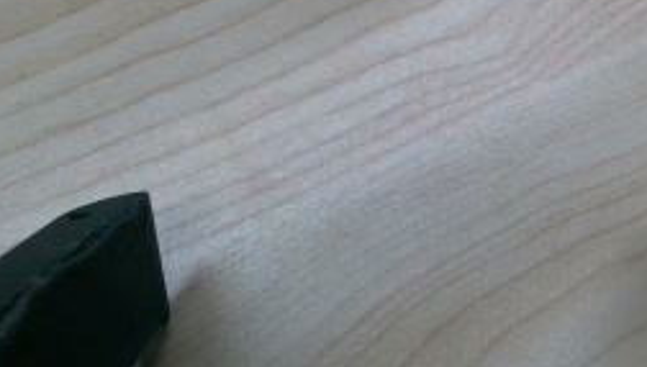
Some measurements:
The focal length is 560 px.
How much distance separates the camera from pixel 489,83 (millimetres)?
117
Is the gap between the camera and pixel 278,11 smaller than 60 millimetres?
no
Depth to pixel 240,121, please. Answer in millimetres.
117
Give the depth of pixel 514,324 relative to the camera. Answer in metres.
0.095
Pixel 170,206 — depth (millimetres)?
111
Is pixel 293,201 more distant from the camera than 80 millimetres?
yes
